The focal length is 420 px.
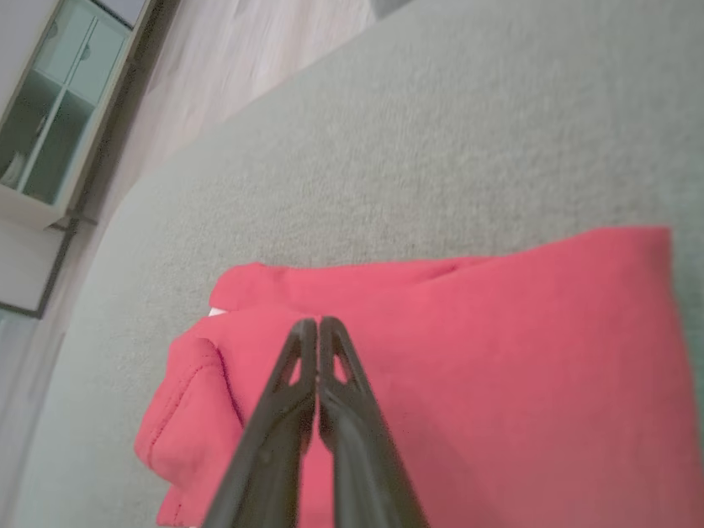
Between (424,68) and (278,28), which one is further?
(278,28)

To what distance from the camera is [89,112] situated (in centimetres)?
184.6

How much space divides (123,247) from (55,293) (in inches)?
77.46

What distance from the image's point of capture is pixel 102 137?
2.10 m

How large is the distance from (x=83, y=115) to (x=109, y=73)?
241mm

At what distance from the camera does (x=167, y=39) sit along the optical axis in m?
2.14

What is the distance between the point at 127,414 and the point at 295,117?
0.746 ft

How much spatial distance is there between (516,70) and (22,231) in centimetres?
228.8

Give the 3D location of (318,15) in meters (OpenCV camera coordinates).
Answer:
(-0.092, -0.659, 1.138)

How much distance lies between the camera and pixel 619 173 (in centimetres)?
12.4

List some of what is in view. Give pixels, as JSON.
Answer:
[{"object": "red garment", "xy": [489, 382]}]

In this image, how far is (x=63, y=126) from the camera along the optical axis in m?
1.82

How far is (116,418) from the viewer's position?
27.0 cm

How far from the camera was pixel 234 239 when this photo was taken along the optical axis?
0.820 feet

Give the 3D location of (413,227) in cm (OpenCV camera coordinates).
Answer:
(2.3, -1.4, 16.2)

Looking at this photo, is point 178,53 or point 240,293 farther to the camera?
point 178,53

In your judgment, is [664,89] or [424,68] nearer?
[664,89]

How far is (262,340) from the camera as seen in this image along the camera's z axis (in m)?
0.15
